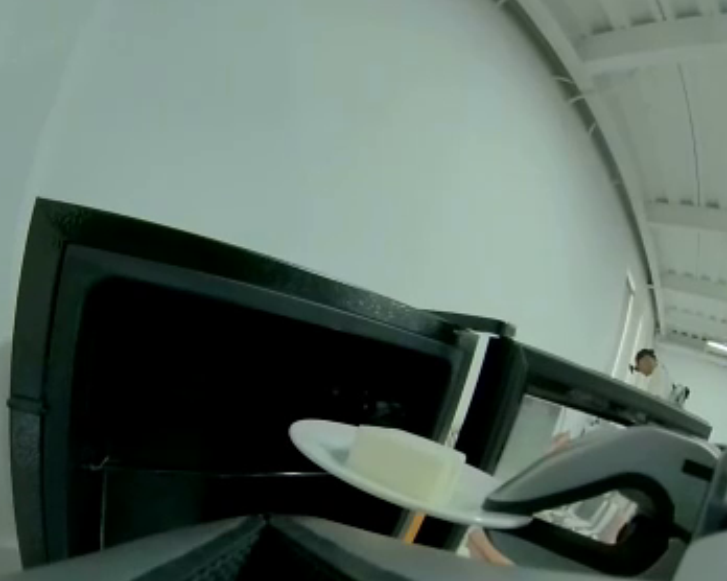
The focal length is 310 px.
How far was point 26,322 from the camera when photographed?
0.326 feet

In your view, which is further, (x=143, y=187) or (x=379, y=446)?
(x=143, y=187)

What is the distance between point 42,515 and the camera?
9.0 centimetres

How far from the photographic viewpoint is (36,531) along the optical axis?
0.277ft

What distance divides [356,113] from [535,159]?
101.6 centimetres

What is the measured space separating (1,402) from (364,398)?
26.62 inches

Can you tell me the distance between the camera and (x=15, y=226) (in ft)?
1.190

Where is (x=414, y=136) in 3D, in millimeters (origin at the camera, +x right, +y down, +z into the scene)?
(166, -460, 971)

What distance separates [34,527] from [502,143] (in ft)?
5.198

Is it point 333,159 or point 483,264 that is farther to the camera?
point 483,264

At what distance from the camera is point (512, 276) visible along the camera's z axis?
1.307 metres

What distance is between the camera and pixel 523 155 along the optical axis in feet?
4.529

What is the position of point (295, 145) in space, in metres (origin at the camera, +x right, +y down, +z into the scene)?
(-0.145, -0.350, 0.736)

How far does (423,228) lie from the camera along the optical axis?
0.980m

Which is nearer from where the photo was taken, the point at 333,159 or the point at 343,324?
the point at 343,324

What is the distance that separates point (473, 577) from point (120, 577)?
8.6cm

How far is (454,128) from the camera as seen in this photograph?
108.7cm
